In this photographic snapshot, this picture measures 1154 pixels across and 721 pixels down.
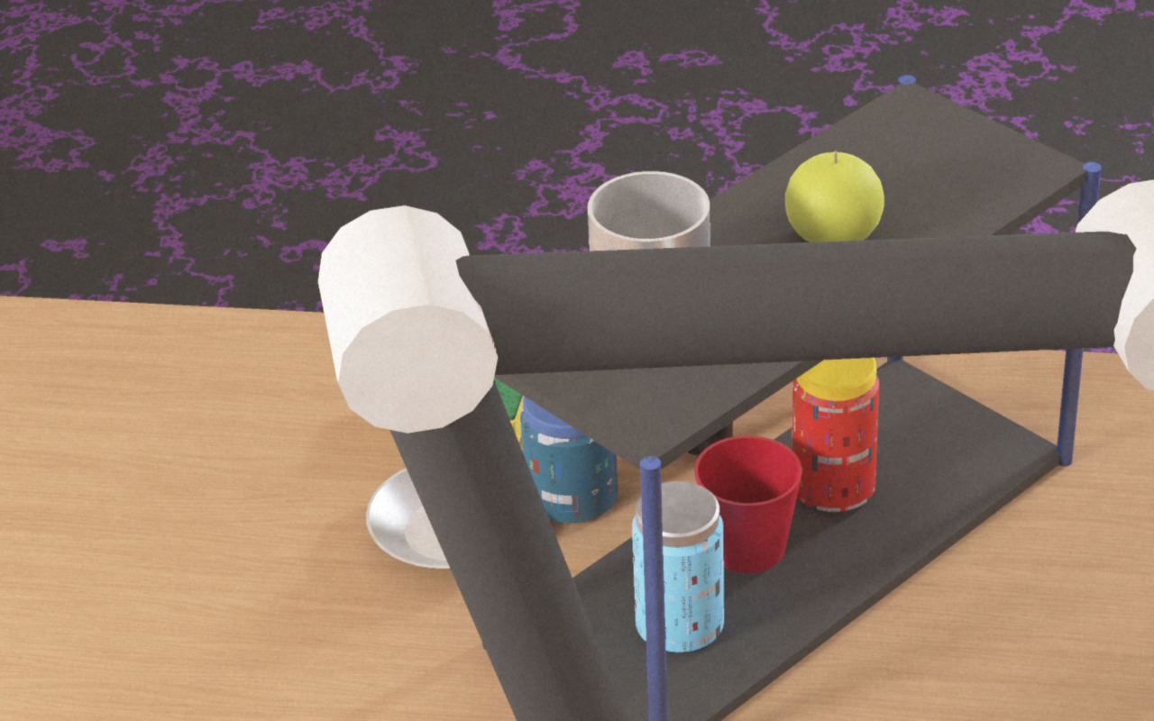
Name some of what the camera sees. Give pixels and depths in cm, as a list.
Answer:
- cup (751,497): 225.5 cm

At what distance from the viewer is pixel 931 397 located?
7.860ft

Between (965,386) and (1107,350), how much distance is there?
1343 mm

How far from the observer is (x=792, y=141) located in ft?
13.649

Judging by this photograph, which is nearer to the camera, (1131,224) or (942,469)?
(1131,224)

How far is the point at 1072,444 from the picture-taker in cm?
232.0

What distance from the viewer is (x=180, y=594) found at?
225.1 cm

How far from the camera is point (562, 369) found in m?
1.588

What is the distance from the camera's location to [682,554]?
2.079 meters

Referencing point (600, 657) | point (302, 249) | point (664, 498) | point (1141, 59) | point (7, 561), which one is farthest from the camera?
point (1141, 59)

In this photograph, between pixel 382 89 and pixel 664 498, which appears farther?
pixel 382 89

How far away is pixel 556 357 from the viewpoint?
1.571m

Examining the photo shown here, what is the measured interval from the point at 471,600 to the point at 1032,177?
688 millimetres

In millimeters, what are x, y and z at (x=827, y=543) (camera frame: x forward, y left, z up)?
(2248, -213, -157)

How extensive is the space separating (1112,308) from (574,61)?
9.245 feet

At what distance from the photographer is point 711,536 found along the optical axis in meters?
2.090

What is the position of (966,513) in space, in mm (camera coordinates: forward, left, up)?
(2271, -335, -132)

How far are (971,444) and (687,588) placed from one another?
0.372m
